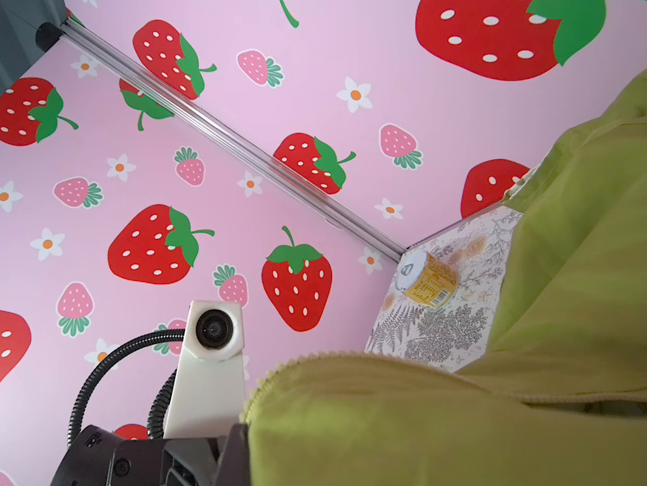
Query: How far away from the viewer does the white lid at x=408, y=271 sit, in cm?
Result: The white lid at x=408, y=271 lies at roughly 61 centimeters from the camera.
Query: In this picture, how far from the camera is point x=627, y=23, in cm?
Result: The depth of point x=627, y=23 is 42 centimeters.
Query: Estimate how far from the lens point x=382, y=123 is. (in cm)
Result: From where the picture was taken, point x=382, y=123 is about 64 centimeters away.
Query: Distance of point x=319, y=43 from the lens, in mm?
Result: The camera is separated from point x=319, y=43 by 565 millimeters.
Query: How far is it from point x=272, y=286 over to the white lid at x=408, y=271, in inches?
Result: Measured in 3D, the distance from point x=272, y=286 to the white lid at x=408, y=271 is 12 inches.
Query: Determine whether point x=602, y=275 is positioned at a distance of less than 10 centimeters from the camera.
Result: no
